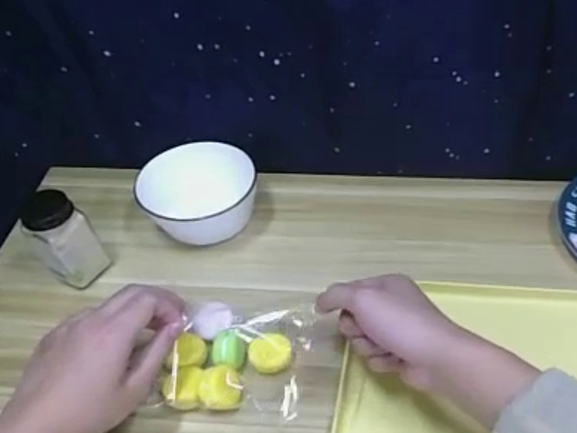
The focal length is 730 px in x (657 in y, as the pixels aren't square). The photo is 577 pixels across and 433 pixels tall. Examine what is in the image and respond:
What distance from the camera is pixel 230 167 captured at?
0.70 m

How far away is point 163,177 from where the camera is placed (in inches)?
27.74

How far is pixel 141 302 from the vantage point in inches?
21.44

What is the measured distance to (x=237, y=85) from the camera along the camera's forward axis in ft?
2.21

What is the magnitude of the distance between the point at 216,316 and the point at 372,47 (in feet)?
0.94

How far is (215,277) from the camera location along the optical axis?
2.240ft

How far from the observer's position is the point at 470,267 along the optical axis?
647mm

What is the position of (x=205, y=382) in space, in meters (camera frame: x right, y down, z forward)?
(-0.063, 0.141, 0.580)

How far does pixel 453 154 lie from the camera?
714mm

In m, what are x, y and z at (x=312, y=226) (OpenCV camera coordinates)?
(0.025, 0.011, 0.721)

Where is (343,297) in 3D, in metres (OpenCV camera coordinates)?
(0.041, 0.065, 0.534)

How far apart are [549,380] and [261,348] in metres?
0.25

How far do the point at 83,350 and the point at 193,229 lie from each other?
21.5cm

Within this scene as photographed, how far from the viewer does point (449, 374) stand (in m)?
0.49

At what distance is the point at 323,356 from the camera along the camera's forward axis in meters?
0.60
